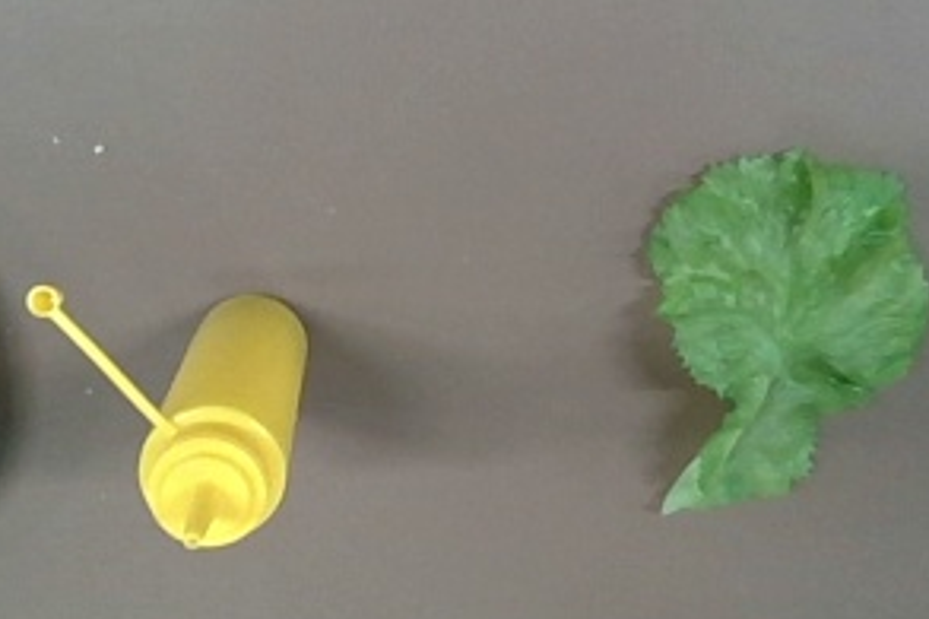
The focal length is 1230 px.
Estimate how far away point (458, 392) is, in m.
0.539
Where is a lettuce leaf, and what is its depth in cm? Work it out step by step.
Location: (787, 306)
Edge pixels: (780, 155), (804, 477)
Size in the image = √((804 − 780)² + (477 − 155)²) = 323 px
True size ≈ 14.4 cm
Distance = focal length × true size ÷ size in the image = 1230 × 14.4 ÷ 323 = 54.8 cm
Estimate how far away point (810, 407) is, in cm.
53.2
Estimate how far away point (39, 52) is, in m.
0.503
